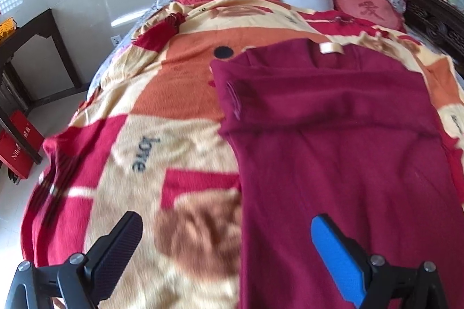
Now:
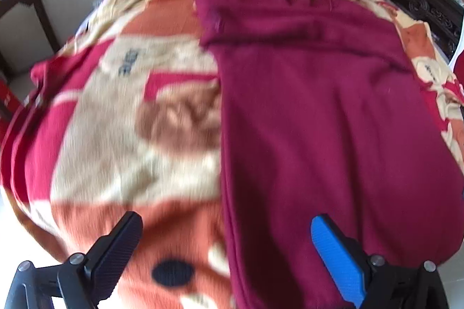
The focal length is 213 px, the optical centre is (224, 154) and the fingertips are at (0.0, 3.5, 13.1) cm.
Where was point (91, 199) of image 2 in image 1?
out of view
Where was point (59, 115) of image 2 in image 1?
[75, 213]
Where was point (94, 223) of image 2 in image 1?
out of view
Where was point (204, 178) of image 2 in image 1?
[223, 304]
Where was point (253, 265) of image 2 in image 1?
out of view
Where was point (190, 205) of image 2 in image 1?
out of view
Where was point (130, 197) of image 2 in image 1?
out of view
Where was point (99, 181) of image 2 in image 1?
[124, 294]
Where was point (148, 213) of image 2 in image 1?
out of view
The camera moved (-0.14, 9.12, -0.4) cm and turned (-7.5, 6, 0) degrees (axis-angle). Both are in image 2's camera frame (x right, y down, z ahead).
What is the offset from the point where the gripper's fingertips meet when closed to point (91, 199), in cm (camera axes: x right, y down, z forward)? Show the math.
Match in image 1: out of view, so can't triangulate
Depth by eye ≈ 15.6 cm
Right of the camera ≈ -11.6 cm
Down from the camera ≈ 3.9 cm
Offset = (right, down, depth) - fingertips = (-11.6, 3.9, 15.6) - (0.0, 3.5, 13.1) = (-11.6, 0.4, 2.5) cm
Is that point where the fingertips would close? no
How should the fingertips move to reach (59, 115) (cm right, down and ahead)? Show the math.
Match in image 1: (75, 213)
Lens distortion: too large to triangulate
Depth by eye ≈ 19.2 cm
Right of the camera ≈ -19.4 cm
Down from the camera ≈ -4.6 cm
Offset = (right, down, depth) - fingertips = (-19.4, -4.6, 19.2) - (0.0, 3.5, 13.1) = (-19.4, -8.1, 6.1) cm
Is that point where the fingertips would close? no
